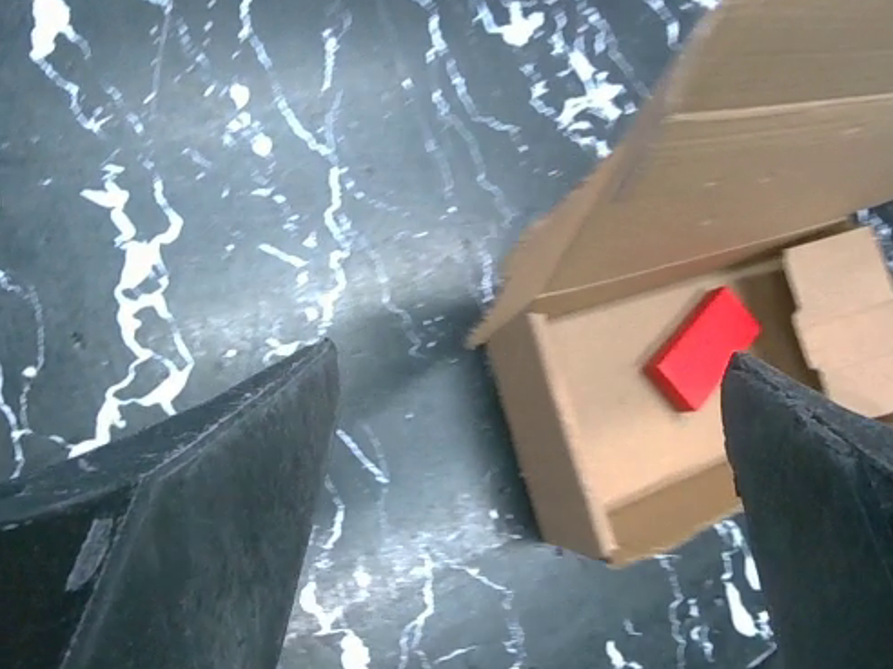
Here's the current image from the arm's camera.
Does the right half of the photo contain less or more of the box @ [795, 107] than the left half?
More
If the red block @ [686, 368] gets towed away from the middle of the image, which side goes last, right or left?
Left
Say someone nudges the red block @ [686, 368] straight toward the middle of the picture. Would it slide right or left?
Left
